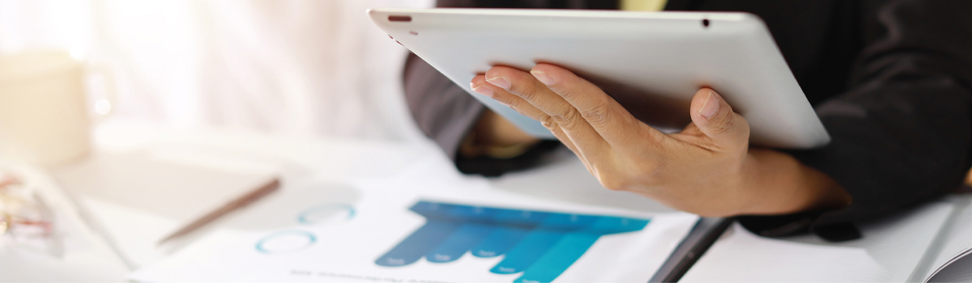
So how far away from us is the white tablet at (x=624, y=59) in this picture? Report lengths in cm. ~32.5cm
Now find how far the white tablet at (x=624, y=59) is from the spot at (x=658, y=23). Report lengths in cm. ~3.7cm
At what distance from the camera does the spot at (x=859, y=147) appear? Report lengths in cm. ~48.8cm
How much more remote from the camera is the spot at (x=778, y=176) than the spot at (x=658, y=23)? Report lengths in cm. ~17.1cm
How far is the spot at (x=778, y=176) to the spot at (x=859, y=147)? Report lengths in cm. ~7.7cm
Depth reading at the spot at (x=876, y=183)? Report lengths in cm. ~46.8cm
